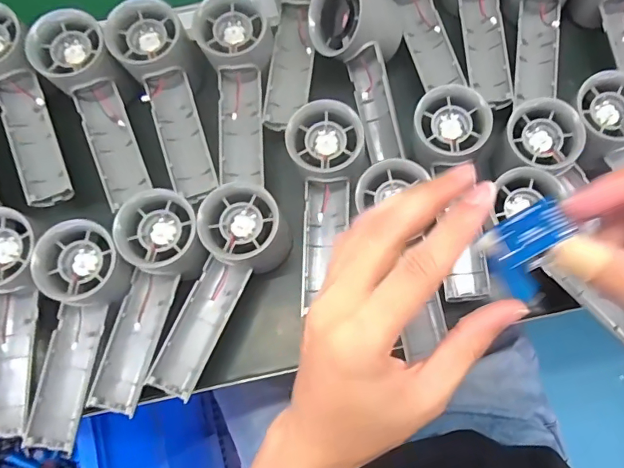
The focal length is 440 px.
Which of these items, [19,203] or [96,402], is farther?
[19,203]

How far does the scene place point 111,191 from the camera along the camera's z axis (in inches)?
14.94

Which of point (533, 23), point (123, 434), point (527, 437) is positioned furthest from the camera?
point (123, 434)

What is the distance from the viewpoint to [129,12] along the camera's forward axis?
389 mm

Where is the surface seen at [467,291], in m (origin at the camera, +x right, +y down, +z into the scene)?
(0.118, 0.044, 0.317)

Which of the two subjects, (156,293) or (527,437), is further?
(527,437)

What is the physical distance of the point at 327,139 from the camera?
0.350m

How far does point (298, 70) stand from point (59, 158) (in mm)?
200

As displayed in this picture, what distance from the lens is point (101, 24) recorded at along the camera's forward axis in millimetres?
390

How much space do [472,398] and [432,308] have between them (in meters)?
0.217

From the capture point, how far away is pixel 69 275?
0.345 meters

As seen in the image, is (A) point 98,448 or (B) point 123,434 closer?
(A) point 98,448

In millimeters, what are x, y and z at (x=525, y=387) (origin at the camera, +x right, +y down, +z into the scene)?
(244, 177, 460)

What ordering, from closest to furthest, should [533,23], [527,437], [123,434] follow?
[533,23], [527,437], [123,434]

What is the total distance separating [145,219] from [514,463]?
0.387 metres

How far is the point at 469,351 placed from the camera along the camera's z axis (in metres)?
0.186

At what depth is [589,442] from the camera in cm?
57.5

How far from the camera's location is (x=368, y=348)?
0.170m

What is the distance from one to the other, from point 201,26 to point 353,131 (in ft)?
0.476

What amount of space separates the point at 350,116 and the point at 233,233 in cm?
12.2

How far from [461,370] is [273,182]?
0.849 feet

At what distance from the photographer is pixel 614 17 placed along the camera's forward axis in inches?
13.88

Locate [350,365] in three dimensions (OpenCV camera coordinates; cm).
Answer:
(1.6, 5.3, 17.2)
